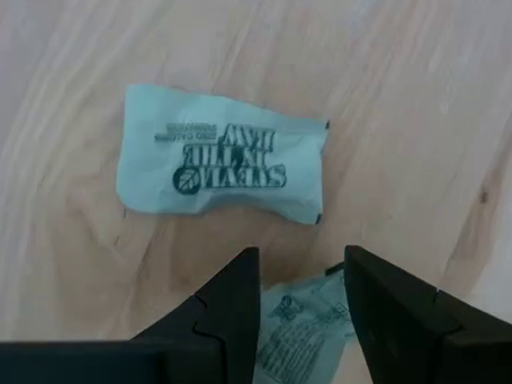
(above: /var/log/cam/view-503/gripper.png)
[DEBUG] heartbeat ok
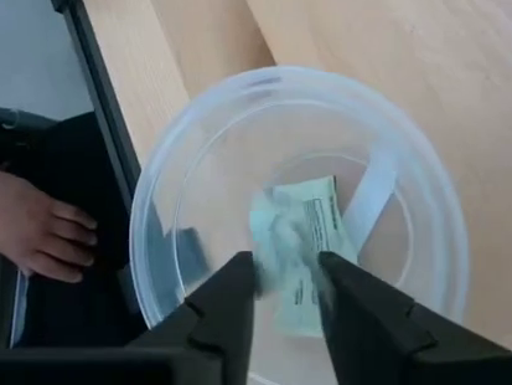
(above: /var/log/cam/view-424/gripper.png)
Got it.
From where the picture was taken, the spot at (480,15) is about five inches away.
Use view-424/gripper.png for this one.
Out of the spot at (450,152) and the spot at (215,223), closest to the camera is the spot at (450,152).
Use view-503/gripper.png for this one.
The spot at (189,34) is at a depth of four inches.
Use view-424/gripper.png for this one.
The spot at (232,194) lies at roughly seven inches from the camera.
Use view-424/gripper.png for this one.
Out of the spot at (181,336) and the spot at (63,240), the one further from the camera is the spot at (63,240).
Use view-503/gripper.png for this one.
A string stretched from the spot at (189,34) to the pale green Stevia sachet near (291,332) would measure four inches.
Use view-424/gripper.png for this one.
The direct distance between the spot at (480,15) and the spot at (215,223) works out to five inches.
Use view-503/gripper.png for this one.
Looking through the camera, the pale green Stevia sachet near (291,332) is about four inches away.
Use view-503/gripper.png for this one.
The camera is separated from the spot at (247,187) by four inches.
